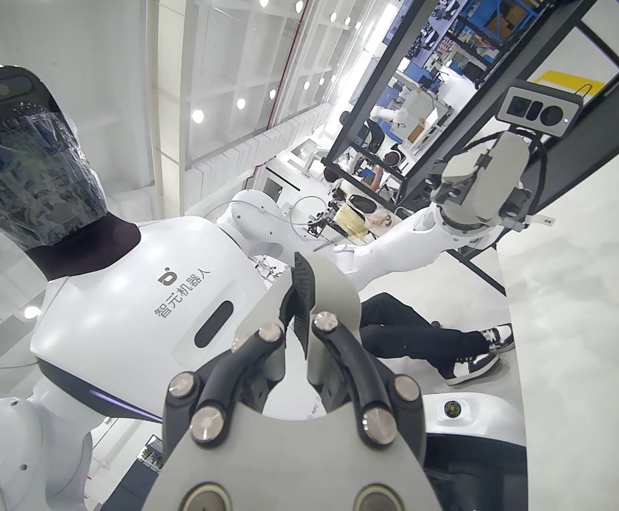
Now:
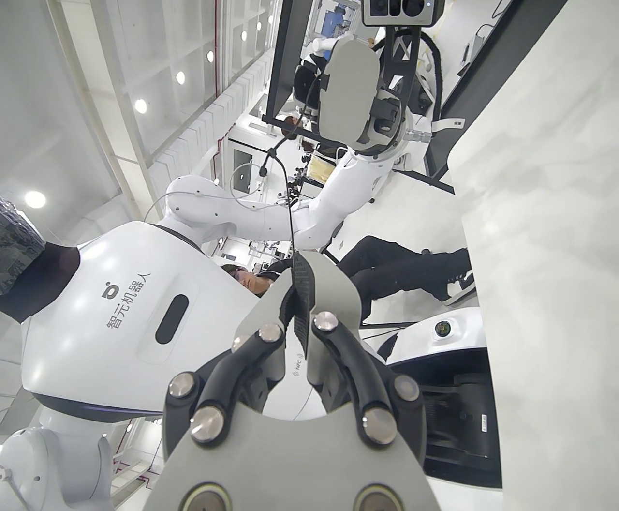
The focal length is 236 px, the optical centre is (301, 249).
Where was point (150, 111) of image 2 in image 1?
[205, 123]
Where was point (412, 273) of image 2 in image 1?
[422, 342]
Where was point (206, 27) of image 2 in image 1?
[276, 69]
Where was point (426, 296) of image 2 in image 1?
[429, 370]
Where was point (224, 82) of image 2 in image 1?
[277, 119]
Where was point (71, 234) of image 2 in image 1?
hidden
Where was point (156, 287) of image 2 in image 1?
[212, 287]
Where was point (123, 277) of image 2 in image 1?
[183, 267]
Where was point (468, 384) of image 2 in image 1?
[465, 475]
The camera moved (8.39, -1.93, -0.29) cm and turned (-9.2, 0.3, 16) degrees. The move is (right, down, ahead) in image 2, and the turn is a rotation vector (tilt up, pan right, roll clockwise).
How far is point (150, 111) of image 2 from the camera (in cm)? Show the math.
Same point in image 1: (205, 123)
Lens distortion: too large to triangulate
Estimated depth ≈ 286.4 cm
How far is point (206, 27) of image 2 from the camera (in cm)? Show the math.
Same point in image 1: (276, 69)
Lens distortion: too large to triangulate
Estimated depth ≈ 319.9 cm
